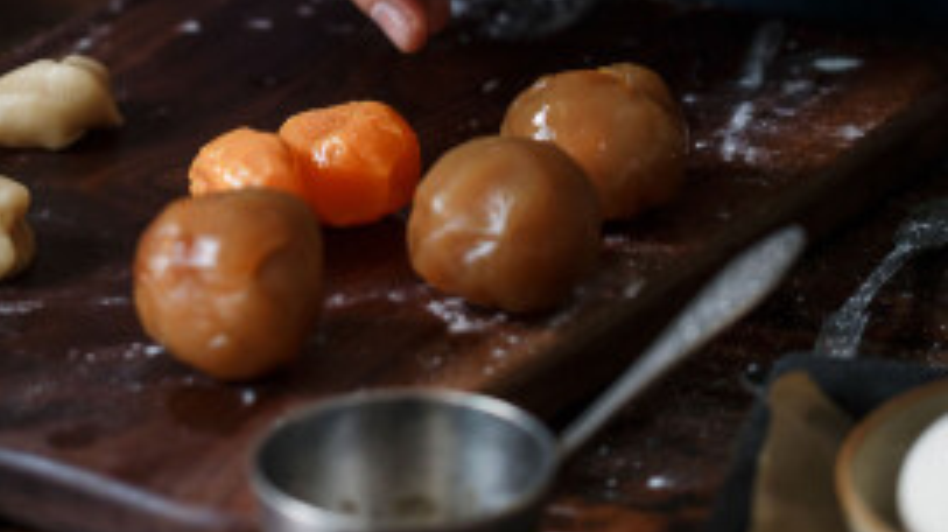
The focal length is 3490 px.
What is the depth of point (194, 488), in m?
0.782
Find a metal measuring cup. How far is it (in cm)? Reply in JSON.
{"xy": [442, 509], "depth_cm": 75.1}
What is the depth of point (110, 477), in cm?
78.6
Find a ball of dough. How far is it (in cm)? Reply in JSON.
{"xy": [232, 281], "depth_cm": 81.1}
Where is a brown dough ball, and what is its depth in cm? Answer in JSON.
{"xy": [505, 225], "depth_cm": 84.0}
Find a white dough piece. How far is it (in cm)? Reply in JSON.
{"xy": [43, 103], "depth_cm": 95.3}
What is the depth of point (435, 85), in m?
1.012
